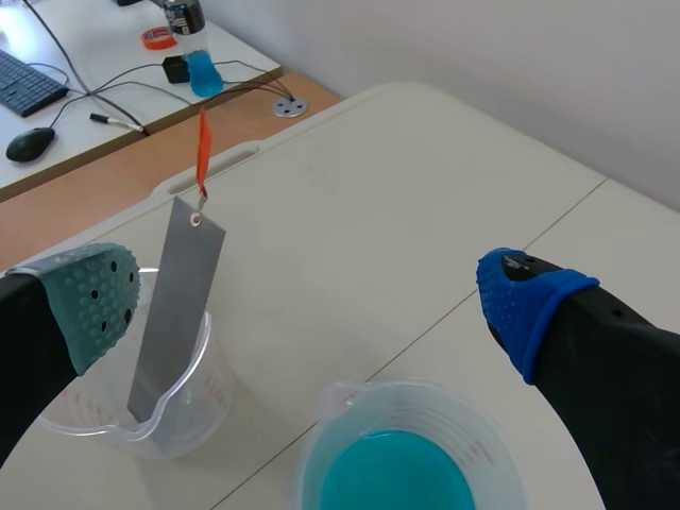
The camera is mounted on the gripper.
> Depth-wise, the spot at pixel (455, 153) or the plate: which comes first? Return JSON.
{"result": "plate"}
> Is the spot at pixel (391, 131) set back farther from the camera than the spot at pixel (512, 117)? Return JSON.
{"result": false}
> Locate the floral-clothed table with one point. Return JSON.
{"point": null}
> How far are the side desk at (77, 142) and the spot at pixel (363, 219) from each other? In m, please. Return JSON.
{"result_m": 0.729}
